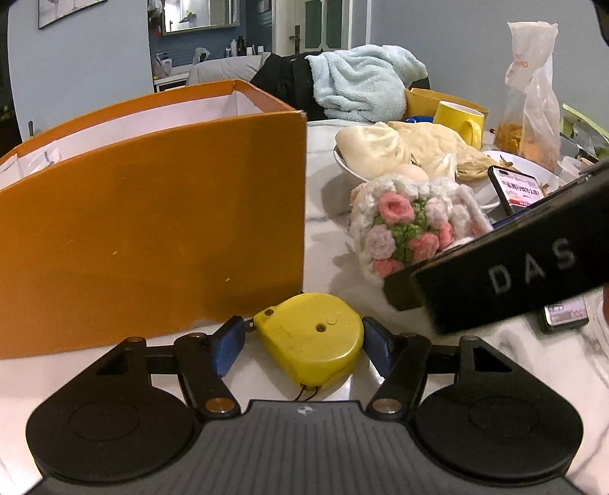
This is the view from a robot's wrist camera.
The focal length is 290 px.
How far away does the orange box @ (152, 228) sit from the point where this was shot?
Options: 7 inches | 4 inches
4 inches
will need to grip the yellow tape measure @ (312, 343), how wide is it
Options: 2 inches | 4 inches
2 inches
